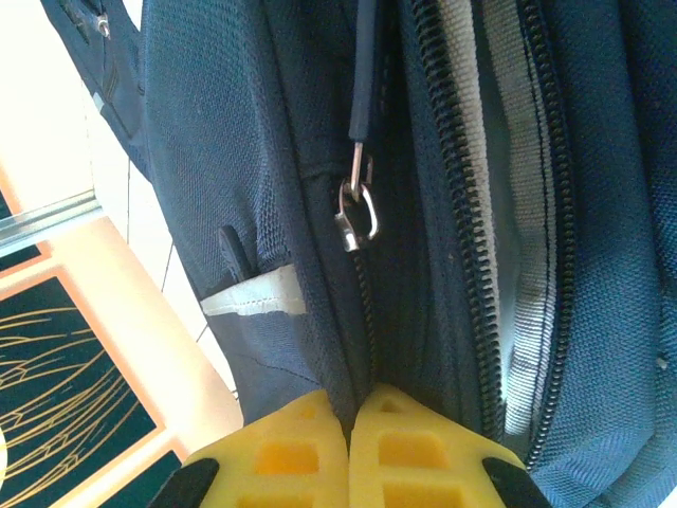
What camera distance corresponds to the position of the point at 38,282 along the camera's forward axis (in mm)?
686

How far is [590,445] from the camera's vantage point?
0.10 meters

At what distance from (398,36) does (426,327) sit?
5.5 cm

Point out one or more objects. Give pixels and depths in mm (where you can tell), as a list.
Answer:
- small white label (254, 302)
- metal zipper slider (358, 217): 77 mm

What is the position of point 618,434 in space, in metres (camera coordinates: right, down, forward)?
(0.065, 0.041, 0.096)

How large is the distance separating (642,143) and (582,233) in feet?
0.06

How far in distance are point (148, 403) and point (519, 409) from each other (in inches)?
27.91

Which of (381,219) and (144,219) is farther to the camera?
(144,219)

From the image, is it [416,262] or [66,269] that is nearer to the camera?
[416,262]

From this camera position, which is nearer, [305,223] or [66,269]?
[305,223]

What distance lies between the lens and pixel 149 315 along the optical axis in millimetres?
732

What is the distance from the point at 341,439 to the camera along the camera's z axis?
0.07 metres

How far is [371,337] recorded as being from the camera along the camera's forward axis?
83mm

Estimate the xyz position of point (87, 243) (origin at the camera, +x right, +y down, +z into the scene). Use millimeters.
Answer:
(-447, -26, 739)

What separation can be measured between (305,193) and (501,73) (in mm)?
44

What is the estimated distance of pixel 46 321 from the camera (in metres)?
0.67

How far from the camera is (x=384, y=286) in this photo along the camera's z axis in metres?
0.08

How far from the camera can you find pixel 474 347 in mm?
78
